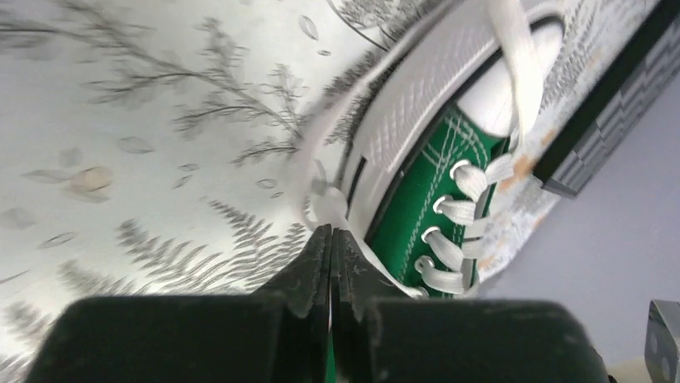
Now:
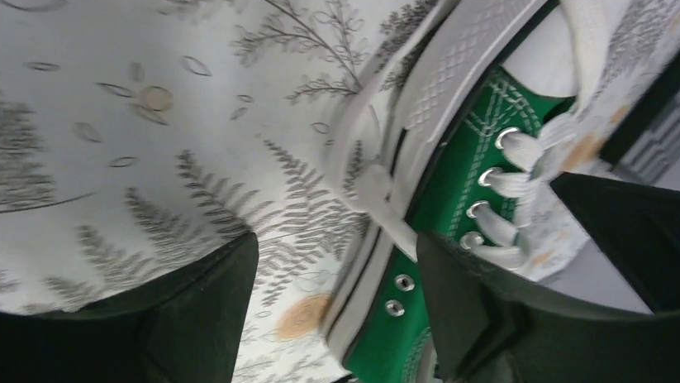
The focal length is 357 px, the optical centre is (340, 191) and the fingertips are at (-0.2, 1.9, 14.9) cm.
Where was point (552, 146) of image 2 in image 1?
[495, 181]
